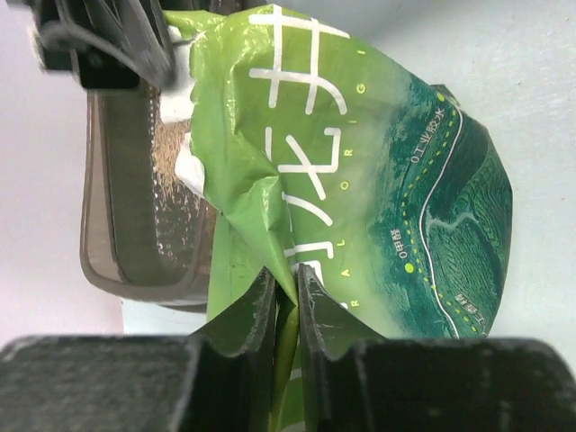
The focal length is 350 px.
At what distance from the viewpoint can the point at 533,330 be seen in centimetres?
24.6

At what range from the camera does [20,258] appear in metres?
0.476

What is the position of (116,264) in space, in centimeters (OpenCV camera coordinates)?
(-21.0, 5.4, 42.0)

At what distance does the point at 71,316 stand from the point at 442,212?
1.783 ft

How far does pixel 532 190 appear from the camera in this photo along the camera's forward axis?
0.242 meters

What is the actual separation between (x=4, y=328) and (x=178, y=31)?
513mm

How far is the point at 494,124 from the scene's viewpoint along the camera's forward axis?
254mm

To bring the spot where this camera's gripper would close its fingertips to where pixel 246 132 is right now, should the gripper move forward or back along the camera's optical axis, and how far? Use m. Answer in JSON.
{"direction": "back", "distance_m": 0.021}

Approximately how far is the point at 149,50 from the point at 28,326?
0.506 m

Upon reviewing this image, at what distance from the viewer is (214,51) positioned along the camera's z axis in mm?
126

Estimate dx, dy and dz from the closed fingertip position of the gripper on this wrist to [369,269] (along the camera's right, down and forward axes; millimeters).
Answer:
(40, 7, 23)

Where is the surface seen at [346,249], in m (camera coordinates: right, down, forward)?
(0.026, 0.015, 0.167)

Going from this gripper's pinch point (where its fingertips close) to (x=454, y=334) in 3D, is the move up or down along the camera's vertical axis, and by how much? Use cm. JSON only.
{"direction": "down", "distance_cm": 4.4}

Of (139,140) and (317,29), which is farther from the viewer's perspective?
(139,140)

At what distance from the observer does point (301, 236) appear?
15.1 cm

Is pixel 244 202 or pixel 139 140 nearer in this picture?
pixel 244 202

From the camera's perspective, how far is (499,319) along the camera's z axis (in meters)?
0.258

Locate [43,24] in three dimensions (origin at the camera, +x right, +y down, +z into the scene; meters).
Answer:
(-0.130, -0.102, 0.183)

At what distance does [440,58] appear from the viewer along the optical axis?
273 mm

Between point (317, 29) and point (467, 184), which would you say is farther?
point (467, 184)

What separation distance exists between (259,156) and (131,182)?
39.1 cm

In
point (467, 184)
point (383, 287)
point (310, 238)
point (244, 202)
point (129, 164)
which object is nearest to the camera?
point (244, 202)

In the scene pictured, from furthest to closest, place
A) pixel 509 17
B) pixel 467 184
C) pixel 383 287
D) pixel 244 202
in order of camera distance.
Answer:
1. pixel 509 17
2. pixel 467 184
3. pixel 383 287
4. pixel 244 202

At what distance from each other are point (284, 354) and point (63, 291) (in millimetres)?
526

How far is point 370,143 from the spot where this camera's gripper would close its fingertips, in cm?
6.7

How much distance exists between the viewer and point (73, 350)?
34 millimetres

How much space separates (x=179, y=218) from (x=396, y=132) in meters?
0.359
